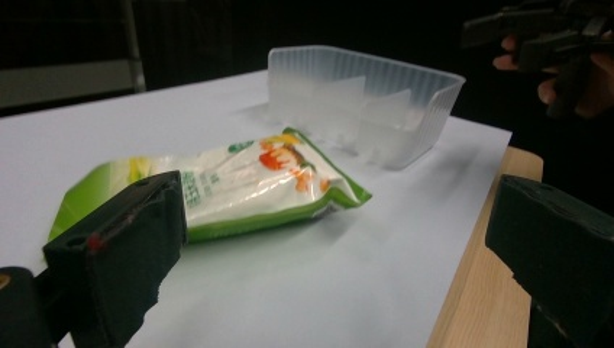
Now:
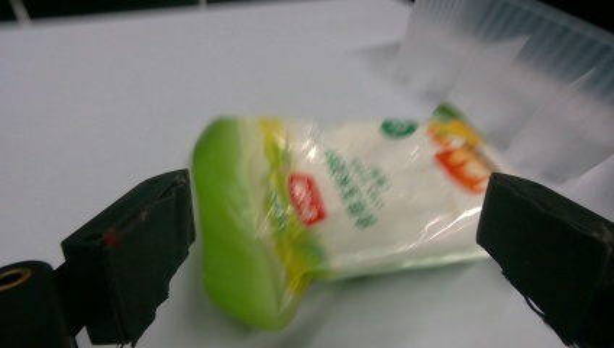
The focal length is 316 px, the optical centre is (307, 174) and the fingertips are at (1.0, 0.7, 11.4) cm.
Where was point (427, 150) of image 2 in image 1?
[254, 154]
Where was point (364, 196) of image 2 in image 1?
[200, 191]
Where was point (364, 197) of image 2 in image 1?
[200, 192]
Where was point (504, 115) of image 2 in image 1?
[347, 131]
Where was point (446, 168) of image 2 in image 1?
[262, 162]
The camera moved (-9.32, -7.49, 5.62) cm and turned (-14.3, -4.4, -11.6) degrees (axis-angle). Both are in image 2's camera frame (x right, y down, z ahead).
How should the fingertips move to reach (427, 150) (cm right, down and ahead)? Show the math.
Match in image 1: (254, 154)
Lens distortion: small
Corrected for the turn = (254, 154) rotated by (14.3, 4.4, 11.6) degrees = (290, 64)
Disparity in x = 290 - 427 = -137 px
Pixels from centre = 290 - 307 = -17 px
Depth = (focal length * move right - pixels from centre * move ahead) / disparity = (316 * (-9.32) - (-17) * 5.62) / (-137) = (-2945.12 - (-95.54)) / (-137) = -2849.58 / (-137) = 20.8 cm
Right of the camera = (x - centre x) * depth / focal length = (427 - 307) * 20.8 / 316 = 7.9 cm
Down from the camera = (y - centre y) * depth / focal length = (150 - 174) * 20.8 / 316 = -1.6 cm
Offset = (right, down, depth) - fingertips = (7.9, -1.6, 20.8) - (1.0, 0.7, 11.4) = (6.9, -2.3, 9.4) cm
Between the fingers? no
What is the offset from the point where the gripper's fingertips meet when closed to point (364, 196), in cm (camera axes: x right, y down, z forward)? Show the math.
Match in image 1: (200, 191)
Lens distortion: small
Corrected for the turn = (200, 191) rotated by (14.3, 4.4, 11.6) degrees = (231, 93)
Disparity in x = 231 - 364 = -133 px
Pixels from centre = 231 - 307 = -76 px
Depth = (focal length * move right - pixels from centre * move ahead) / disparity = (316 * (-9.32) - (-76) * 5.62) / (-133) = (-2945.12 - (-427.12)) / (-133) = -2518 / (-133) = 18.9 cm
Right of the camera = (x - centre x) * depth / focal length = (364 - 307) * 18.9 / 316 = 3.4 cm
Down from the camera = (y - centre y) * depth / focal length = (196 - 174) * 18.9 / 316 = 1.3 cm
Offset = (right, down, depth) - fingertips = (3.4, 1.3, 18.9) - (1.0, 0.7, 11.4) = (2.4, 0.6, 7.5) cm
Between the fingers? no
